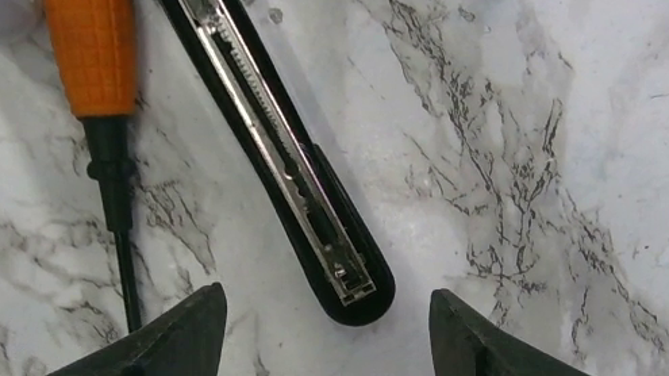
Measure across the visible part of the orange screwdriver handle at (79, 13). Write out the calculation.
Physical size: about 2.6 cm
Edge pixels: (48, 19), (131, 5)
Apparent size = sqrt((131 - 48)^2 + (19 - 5)^2) = 84 px
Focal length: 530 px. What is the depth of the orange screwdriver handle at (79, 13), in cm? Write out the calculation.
Distance from the camera = focal length * physical size / apparent size = 530 * 2.6 / 84 = 16.4 cm
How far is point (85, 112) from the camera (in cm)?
17.9
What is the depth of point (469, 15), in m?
0.204
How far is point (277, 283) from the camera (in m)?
0.214
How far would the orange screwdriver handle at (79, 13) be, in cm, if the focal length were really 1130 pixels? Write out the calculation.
Distance from the camera = focal length * physical size / apparent size = 1130 * 2.6 / 84 = 35.0 cm
